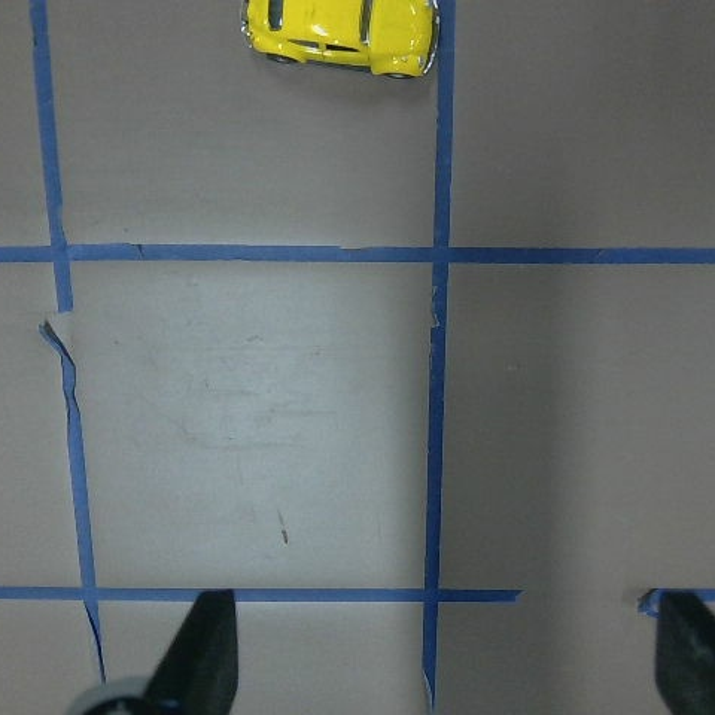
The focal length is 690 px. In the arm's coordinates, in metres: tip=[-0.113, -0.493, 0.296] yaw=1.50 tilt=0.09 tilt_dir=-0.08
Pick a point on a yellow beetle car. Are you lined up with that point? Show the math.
Yellow beetle car: at (379, 36)
Where the gripper would land: (407, 356)
Error right in the image ≈ -0.016 m
Error up in the image ≈ 0.192 m
Image right, in the arm's axes = (cos(yaw), sin(yaw)) = (cos(1.50), sin(1.50)) = (0.071, 0.997)
Image up, in the arm's axes = (-sin(yaw), cos(yaw)) = (-0.997, 0.071)
Move = error right · image right + error up · image up = -0.016 · (0.071, 0.997) + 0.192 · (-0.997, 0.071) = (-0.193, -0.002) m
Target = tip + move = (-0.113, -0.493) + (-0.193, -0.002) = (-0.306, -0.495) m
Length of the move = √((-0.193)² + (-0.002)²) = 0.193 m
Lined up (within 0.02 m)? 0.193 ≥ 0.02, so no
